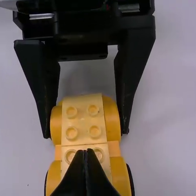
The yellow brick near (84, 131): nearer than 2.1 inches to the end effector's fingertips?
Yes.

